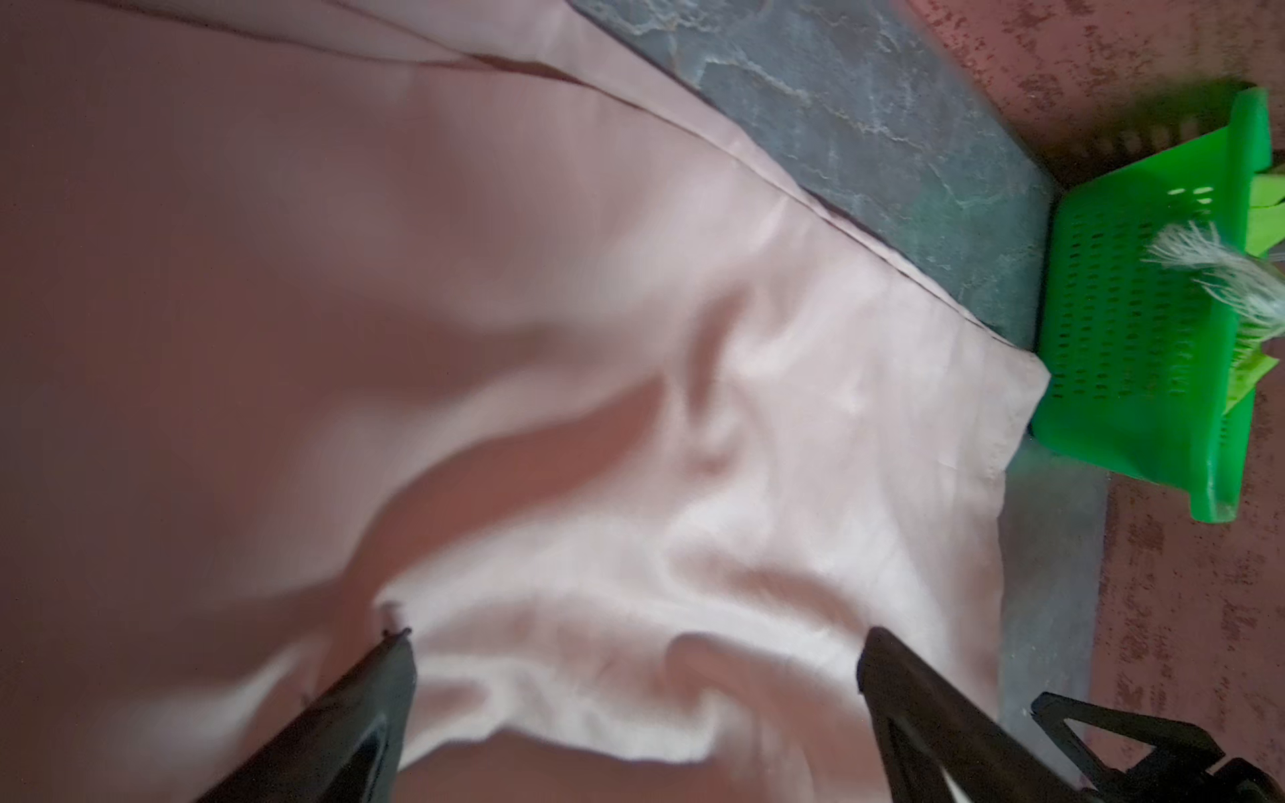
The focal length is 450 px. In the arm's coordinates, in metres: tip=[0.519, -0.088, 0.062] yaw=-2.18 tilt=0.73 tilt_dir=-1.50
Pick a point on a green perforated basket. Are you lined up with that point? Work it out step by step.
Green perforated basket: at (1144, 408)
Going straight down, the gripper lands at: (548, 586)
Gap right in the image ≈ 0.393 m
Gap up in the image ≈ 0.038 m
Image right, in the arm's axes = (cos(yaw), sin(yaw)) = (cos(-2.18), sin(-2.18)) = (-0.572, -0.820)
Image up, in the arm's axes = (-sin(yaw), cos(yaw)) = (0.820, -0.572)
Move = gap right * image right + gap up * image up = 0.393 * (-0.572, -0.820) + 0.038 * (0.820, -0.572) = (-0.194, -0.344) m
Target = tip + move = (0.519, -0.088) + (-0.194, -0.344) = (0.325, -0.432) m
Length of the move = sqrt((-0.194)^2 + (-0.344)^2) = 0.395 m
Lined up (within 0.02 m)? 0.395 >= 0.02, so no
